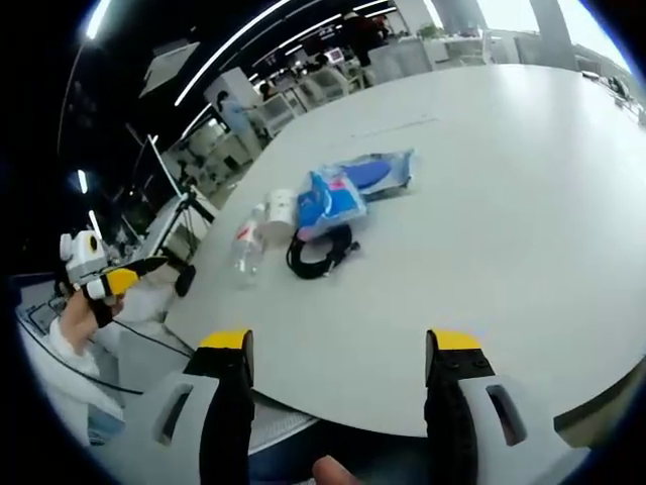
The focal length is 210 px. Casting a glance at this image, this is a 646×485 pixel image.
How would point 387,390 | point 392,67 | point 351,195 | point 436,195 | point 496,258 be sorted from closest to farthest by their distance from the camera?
point 387,390 < point 496,258 < point 436,195 < point 351,195 < point 392,67

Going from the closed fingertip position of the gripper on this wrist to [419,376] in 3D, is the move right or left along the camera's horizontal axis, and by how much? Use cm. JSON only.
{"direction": "right", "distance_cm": 6.7}

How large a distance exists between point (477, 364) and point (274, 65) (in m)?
3.941

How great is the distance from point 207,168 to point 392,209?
16.927 feet

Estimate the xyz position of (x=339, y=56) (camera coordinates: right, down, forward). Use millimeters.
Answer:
(57, -2773, 2439)

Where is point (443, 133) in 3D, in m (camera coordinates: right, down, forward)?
(0.224, -0.212, 0.369)

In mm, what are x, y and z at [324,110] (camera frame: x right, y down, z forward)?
(-56, -608, 914)

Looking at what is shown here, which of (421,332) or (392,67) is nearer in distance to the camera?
(421,332)

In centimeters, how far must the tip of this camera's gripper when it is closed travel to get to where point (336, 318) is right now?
12.3

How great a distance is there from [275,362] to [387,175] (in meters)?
0.341

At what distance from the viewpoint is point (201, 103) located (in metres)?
3.717

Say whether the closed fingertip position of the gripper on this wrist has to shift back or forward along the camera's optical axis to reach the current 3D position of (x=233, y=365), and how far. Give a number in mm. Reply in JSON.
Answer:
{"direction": "back", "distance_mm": 65}

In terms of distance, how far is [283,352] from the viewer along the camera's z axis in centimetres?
24.2

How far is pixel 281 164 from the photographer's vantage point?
66.9 cm

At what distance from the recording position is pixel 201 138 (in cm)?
404.0

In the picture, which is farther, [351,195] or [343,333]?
[351,195]

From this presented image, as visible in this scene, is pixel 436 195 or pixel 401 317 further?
pixel 436 195

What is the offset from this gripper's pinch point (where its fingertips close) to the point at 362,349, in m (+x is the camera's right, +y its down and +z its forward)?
(0.017, 0.066, 0.076)

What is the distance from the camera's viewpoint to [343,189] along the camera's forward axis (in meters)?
0.350

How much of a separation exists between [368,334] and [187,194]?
66.7cm

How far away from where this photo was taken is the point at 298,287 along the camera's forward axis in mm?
301

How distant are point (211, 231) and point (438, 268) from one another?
0.667 m

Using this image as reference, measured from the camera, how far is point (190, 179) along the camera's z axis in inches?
159.46

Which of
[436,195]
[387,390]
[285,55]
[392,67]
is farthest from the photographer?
[285,55]

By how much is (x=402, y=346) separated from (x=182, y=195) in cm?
70.0

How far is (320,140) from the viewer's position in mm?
635

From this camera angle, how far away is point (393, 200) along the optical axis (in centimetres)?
32.0
